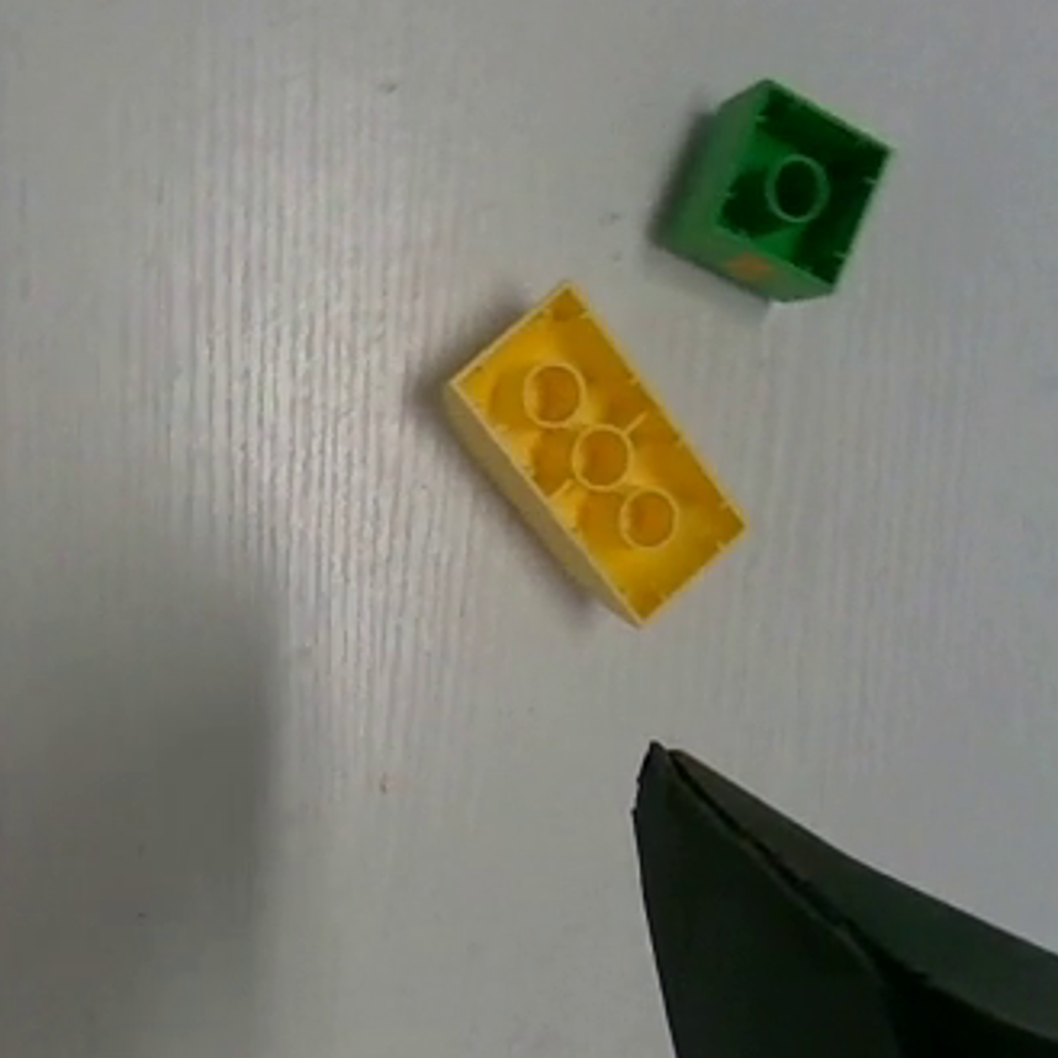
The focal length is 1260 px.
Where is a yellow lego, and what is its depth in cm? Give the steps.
Position in the image: (554, 410)
Edge pixels: (499, 341), (690, 575)
Apparent size = sqrt((690 - 499)^2 + (575 - 341)^2) = 302 px
Real size ≈ 6.1 cm
Distance from the camera = focal length * real size / apparent size = 1260 * 6.1 / 302 = 25.5 cm
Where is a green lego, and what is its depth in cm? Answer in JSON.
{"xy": [776, 184], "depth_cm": 25.7}
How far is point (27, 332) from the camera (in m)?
0.241
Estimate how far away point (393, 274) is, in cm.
25.5
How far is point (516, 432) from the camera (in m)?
0.252
